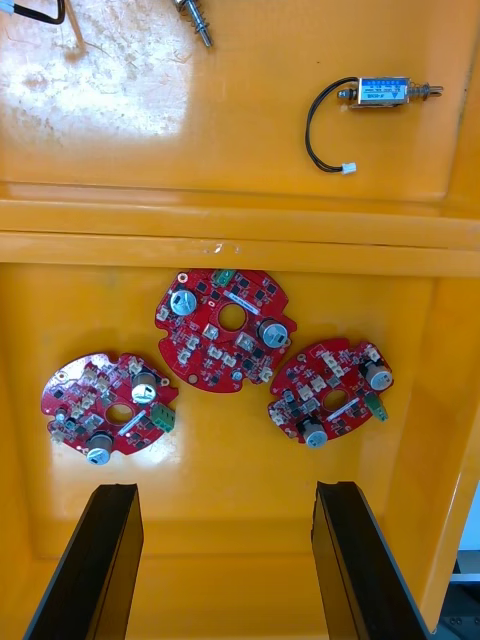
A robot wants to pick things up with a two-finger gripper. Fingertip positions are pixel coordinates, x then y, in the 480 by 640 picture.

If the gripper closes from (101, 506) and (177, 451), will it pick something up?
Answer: No

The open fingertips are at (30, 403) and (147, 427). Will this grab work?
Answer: No

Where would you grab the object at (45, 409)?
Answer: [[97, 335], [181, 424]]

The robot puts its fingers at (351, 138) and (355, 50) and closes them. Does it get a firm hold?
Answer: Yes

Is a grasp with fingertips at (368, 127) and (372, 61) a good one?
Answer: Yes

